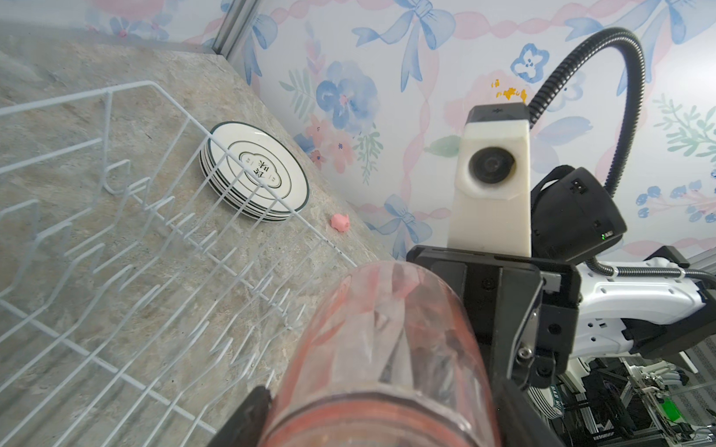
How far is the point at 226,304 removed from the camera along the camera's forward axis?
38.3 cm

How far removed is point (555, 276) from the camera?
0.162 meters

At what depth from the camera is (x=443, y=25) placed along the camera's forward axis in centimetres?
57.2

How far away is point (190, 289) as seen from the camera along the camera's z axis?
36.5cm

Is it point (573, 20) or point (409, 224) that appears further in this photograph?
point (409, 224)

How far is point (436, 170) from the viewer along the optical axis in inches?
26.64

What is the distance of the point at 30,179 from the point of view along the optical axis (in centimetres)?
31.9

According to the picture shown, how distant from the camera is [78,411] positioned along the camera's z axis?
249mm

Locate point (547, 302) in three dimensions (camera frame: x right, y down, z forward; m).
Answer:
(0.114, 0.045, 0.168)

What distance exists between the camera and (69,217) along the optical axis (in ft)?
1.032

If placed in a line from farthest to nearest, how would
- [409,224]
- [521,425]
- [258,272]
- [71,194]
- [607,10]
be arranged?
[409,224] > [607,10] > [258,272] > [71,194] > [521,425]

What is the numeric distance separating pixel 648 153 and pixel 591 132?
0.352 ft

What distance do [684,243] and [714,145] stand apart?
18.5 centimetres

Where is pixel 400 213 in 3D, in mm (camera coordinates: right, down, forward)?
(111, -23, 746)

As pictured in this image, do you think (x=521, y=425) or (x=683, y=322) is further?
(x=683, y=322)

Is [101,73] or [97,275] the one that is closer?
[97,275]

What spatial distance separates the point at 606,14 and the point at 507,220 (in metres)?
0.565

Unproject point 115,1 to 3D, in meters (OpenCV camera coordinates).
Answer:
(-0.375, -0.323, 0.491)

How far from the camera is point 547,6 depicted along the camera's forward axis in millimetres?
506

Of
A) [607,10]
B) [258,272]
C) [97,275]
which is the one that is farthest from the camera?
[607,10]

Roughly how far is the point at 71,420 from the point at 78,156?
267 millimetres

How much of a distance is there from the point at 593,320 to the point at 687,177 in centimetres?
40.4

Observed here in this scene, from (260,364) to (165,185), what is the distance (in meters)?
0.260
